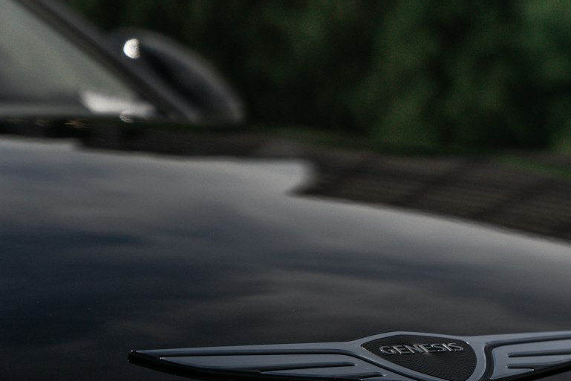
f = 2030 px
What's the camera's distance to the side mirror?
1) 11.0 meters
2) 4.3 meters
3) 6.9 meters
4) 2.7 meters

4)

